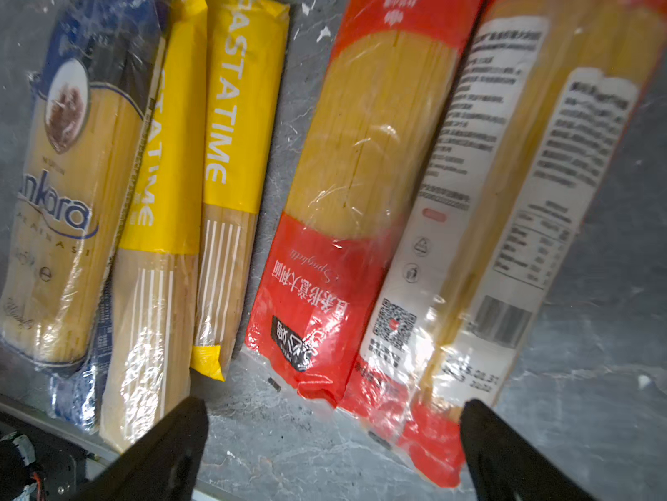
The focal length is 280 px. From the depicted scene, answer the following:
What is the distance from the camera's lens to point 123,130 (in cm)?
17.7

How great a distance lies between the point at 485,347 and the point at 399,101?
0.131 meters

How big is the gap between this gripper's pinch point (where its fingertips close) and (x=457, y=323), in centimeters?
8.6

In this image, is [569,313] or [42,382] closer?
[569,313]

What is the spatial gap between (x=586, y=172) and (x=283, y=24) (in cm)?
20.5

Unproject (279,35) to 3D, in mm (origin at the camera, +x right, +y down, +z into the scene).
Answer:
(-39, -143, 200)

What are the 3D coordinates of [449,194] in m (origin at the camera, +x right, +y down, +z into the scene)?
(0.063, -0.028, 0.151)

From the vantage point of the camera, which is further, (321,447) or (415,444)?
(321,447)

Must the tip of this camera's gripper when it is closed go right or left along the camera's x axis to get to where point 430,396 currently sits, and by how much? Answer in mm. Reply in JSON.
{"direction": "right", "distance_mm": 55}

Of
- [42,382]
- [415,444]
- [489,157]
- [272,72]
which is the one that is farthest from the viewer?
[42,382]

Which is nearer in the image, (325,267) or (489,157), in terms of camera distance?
(489,157)

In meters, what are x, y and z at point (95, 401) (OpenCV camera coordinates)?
(-0.188, 0.111, 0.221)

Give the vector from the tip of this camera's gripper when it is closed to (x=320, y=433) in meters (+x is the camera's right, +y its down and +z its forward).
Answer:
(-0.009, 0.080, 0.119)

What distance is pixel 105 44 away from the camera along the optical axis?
0.549 ft

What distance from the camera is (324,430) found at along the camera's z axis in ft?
0.697

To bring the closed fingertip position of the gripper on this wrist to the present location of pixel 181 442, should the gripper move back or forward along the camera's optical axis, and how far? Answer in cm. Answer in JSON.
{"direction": "back", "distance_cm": 1.7}

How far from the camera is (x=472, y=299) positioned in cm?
14.4

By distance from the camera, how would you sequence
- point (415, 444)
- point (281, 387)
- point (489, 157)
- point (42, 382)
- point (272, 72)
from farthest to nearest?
point (42, 382)
point (281, 387)
point (272, 72)
point (415, 444)
point (489, 157)

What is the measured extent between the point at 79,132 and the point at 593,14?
279 millimetres

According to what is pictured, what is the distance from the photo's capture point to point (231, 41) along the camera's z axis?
0.640 feet

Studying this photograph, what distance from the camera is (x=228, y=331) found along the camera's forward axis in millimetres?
216

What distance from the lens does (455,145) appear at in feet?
0.493

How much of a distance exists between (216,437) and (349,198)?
9.06 inches

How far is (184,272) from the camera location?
191 millimetres

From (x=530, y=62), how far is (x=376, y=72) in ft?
0.244

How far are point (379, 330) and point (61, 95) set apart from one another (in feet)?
0.804

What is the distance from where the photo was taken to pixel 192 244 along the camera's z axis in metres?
0.194
